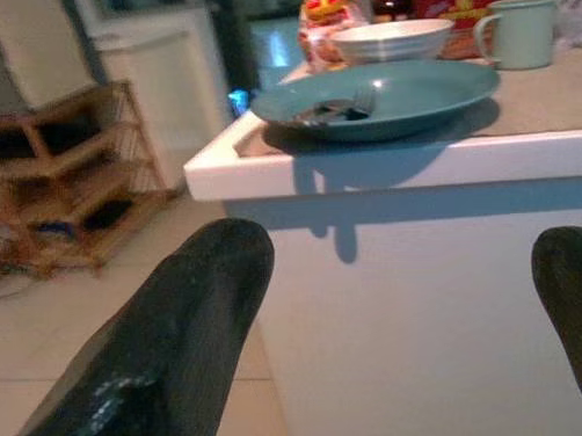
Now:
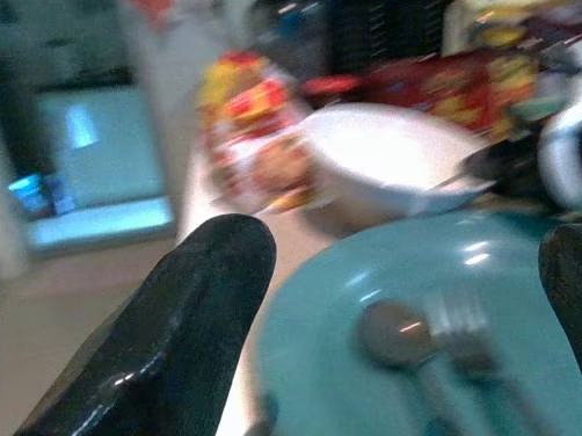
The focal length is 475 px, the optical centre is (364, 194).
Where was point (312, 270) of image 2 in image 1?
[292, 84]
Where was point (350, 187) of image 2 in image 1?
[337, 47]
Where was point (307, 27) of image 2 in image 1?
out of view
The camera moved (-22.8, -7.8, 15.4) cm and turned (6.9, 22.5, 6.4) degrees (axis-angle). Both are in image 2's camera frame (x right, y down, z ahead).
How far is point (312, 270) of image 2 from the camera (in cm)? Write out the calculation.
In image 1: (292, 84)
Lens distortion: small
Corrected for the turn = (292, 84) rotated by (-6.9, -22.5, -6.4) degrees = (70, 152)
Shift in x = 70 - 312 = -242 px
Pixels from centre = 70 - 364 = -294 px
Depth = (focal length * move right - pixels from centre * move ahead) / shift = (475 * (-22.8) - (-294) * 15.4) / (-242) = (-10830 - (-4527.6)) / (-242) = -6302.4 / (-242) = 26.0 cm
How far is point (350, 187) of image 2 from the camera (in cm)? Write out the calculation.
In image 1: (337, 47)
Lens distortion: small
Corrected for the turn = (337, 47) rotated by (-6.9, -22.5, -6.4) degrees = (124, 111)
Shift in x = 124 - 350 = -226 px
Pixels from centre = 124 - 364 = -240 px
Depth = (focal length * move right - pixels from centre * move ahead) / shift = (475 * (-22.8) - (-240) * 15.4) / (-226) = (-10830 - (-3696)) / (-226) = -7134 / (-226) = 31.6 cm
